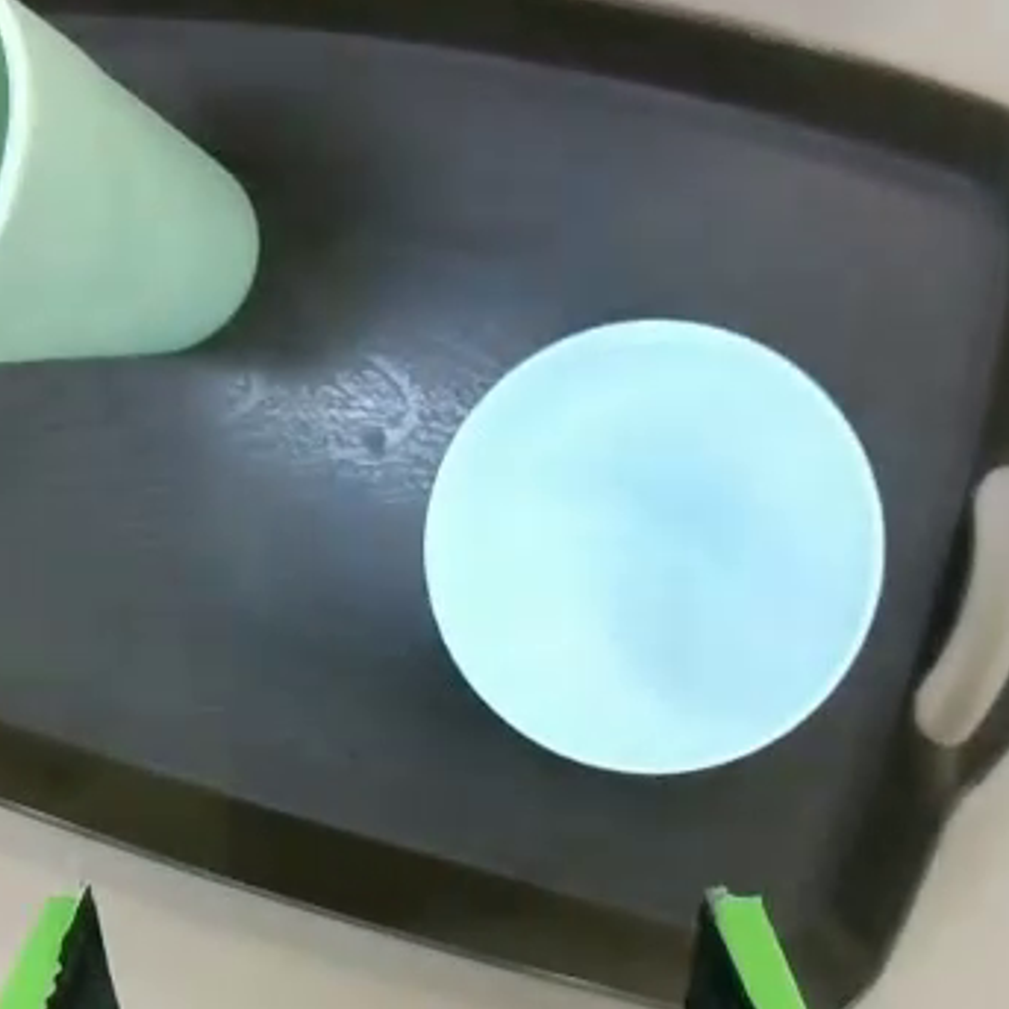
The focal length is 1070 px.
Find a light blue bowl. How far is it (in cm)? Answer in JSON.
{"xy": [657, 516], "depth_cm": 25.5}
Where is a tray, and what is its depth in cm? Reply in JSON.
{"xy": [116, 595], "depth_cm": 34.5}
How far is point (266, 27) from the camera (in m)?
0.297
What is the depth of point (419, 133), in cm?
29.6
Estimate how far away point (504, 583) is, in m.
0.265
